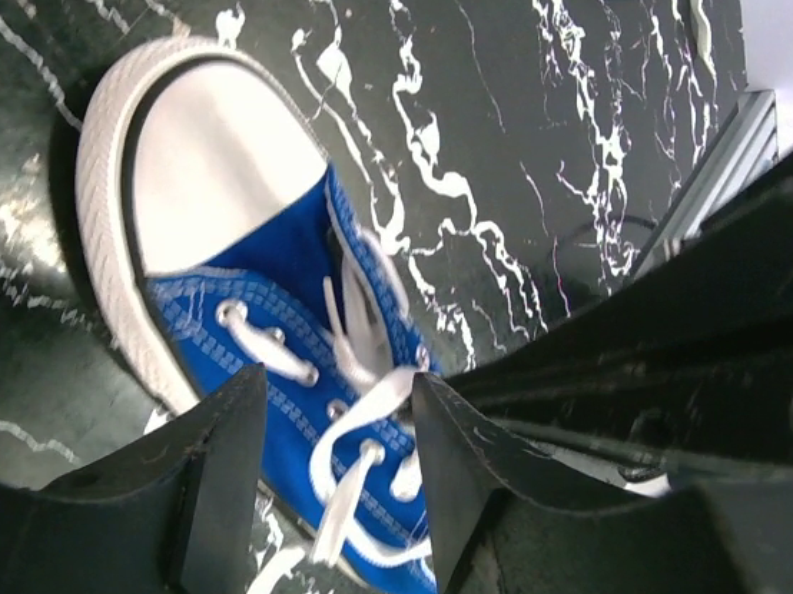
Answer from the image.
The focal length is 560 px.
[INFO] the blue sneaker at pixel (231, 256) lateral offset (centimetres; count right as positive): -3.3
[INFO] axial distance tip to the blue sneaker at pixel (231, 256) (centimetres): 3.7
